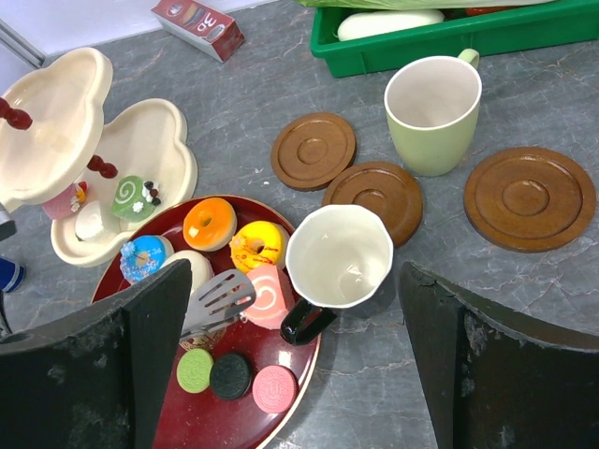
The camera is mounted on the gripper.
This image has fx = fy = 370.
- To nest the blue donut onto the pale green mug, which horizontal direction must the blue donut move as the camera sees it: left or right?
- Right.
- Starting at the middle of the photo, does the path to the blue donut head away from or towards the right border?
- Away from.
- For a vector drawn from the green sweet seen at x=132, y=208 to the pale green mug in image coordinates, does its horizontal component point right or left?
- Right.
- Hit the green sweet from its right side, as seen in the image: would it move toward the picture's middle?
- No.
- When handing tools across in bottom-to-top image order, which of the blue donut or the pale green mug passes over last?
- The pale green mug.
